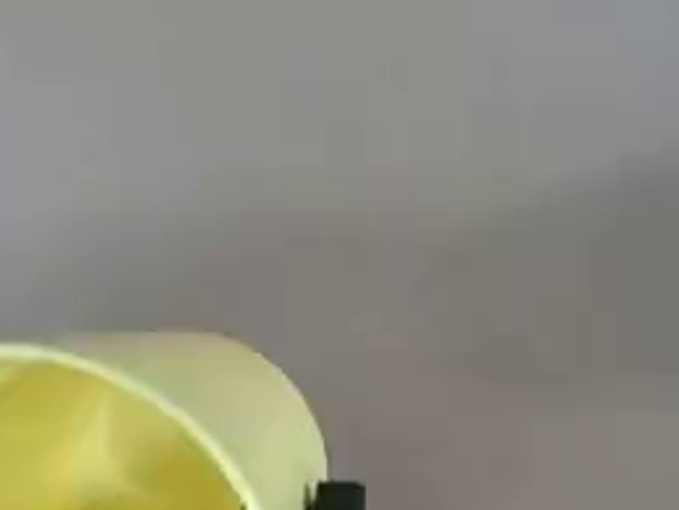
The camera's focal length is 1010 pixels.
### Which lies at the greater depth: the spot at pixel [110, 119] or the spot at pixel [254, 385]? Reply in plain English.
Between the spot at pixel [254, 385] and the spot at pixel [110, 119], the one that lies farther from the camera is the spot at pixel [110, 119].

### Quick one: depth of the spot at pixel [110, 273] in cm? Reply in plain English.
The z-distance from the camera to the spot at pixel [110, 273] is 33.7 cm.

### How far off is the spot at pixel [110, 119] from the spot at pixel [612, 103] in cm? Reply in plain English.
The segment joining the spot at pixel [612, 103] and the spot at pixel [110, 119] has a length of 15.9 cm.

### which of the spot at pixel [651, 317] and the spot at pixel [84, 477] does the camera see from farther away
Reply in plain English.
Between the spot at pixel [651, 317] and the spot at pixel [84, 477], the object deeper in the scene is the spot at pixel [651, 317].

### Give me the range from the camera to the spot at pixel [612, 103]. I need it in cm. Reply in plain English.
The spot at pixel [612, 103] is at a depth of 30.5 cm.

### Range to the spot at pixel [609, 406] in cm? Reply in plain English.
The distance between the lens and the spot at pixel [609, 406] is 32.1 cm.

